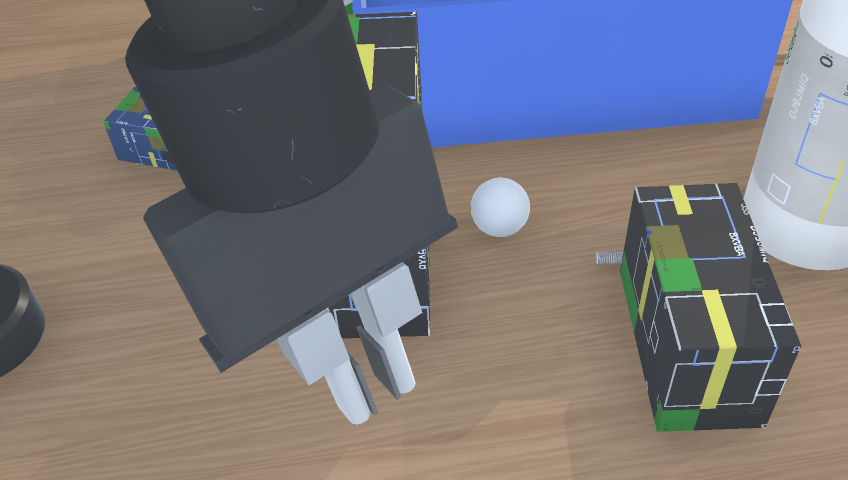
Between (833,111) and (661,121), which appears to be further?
(661,121)

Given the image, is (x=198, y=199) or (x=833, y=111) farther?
(x=833, y=111)

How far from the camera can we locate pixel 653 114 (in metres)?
0.658

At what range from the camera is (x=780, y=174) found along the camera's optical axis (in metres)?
0.533

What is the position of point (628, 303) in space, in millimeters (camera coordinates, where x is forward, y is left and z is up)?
(543, -128, -40)

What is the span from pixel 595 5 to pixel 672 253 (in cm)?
20.1

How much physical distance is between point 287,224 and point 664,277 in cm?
23.5

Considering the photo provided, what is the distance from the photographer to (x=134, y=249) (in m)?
0.601

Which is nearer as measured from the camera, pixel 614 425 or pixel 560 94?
pixel 614 425

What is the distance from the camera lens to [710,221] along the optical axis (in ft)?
1.604

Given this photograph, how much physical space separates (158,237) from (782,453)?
0.355 metres

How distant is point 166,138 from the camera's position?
0.277 metres

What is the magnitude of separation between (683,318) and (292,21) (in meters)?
0.270

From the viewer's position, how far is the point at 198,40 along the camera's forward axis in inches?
10.13

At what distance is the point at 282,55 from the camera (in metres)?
0.252

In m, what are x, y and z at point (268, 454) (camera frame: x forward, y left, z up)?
(0.485, 0.087, -0.119)

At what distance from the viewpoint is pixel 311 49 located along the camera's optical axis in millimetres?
258
